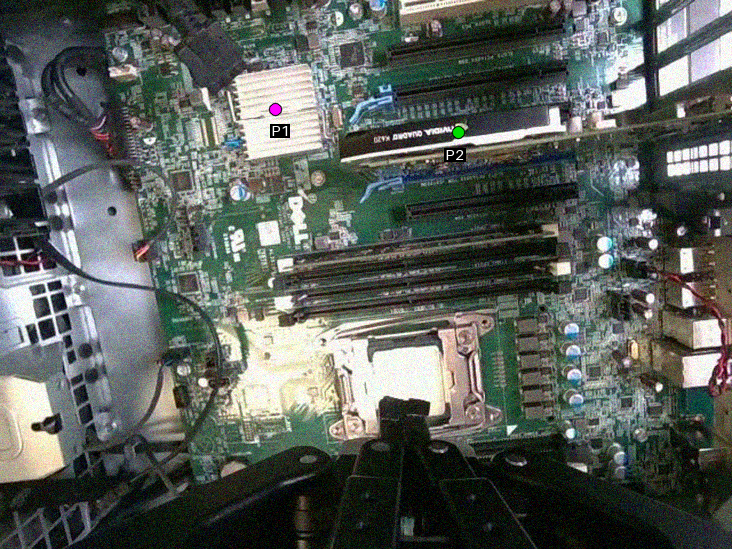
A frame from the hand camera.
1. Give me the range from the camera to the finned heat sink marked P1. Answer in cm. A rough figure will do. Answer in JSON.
{"answer_cm": 24}
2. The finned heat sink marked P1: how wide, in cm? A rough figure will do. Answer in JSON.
{"answer_cm": 4}
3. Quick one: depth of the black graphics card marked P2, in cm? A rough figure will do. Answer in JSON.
{"answer_cm": 18}
